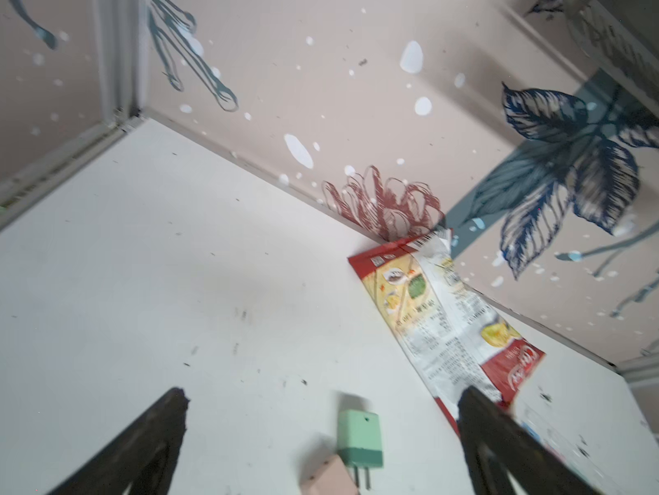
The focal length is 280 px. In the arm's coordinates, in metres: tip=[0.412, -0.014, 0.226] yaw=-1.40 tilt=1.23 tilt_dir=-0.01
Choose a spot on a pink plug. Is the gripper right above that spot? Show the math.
Pink plug: at (326, 479)
Where the gripper would land: (204, 463)
Offset right in the picture ~ 0.103 m
Offset up in the picture ~ -0.011 m
Picture right, in the arm's axes = (cos(yaw), sin(yaw)) = (cos(-1.40), sin(-1.40)) = (0.170, -0.985)
Picture up, in the arm's axes = (-sin(yaw), cos(yaw)) = (0.985, 0.170)
Move = offset right * picture right + offset up * picture up = 0.103 * (0.170, -0.985) + (-0.011) * (0.985, 0.170) = (0.007, -0.103) m
Target = tip + move = (0.412, -0.014) + (0.007, -0.103) = (0.419, -0.117) m
Length of the move = sqrt(0.007**2 + (-0.103)**2) = 0.103 m
Lined up (within 0.02 m)? 0.103 >= 0.02, so no
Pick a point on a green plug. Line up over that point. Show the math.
Green plug: at (360, 437)
Where the gripper would land: (204, 463)
Offset right in the picture ~ 0.141 m
Offset up in the picture ~ 0.021 m
Picture right, in the arm's axes = (cos(yaw), sin(yaw)) = (cos(-1.40), sin(-1.40)) = (0.170, -0.985)
Picture up, in the arm's axes = (-sin(yaw), cos(yaw)) = (0.985, 0.170)
Move = offset right * picture right + offset up * picture up = 0.141 * (0.170, -0.985) + 0.021 * (0.985, 0.170) = (0.045, -0.135) m
Target = tip + move = (0.412, -0.014) + (0.045, -0.135) = (0.457, -0.149) m
Length of the move = sqrt(0.045**2 + (-0.135)**2) = 0.142 m
Already lined up (within 0.02 m)? 0.142 >= 0.02, so no
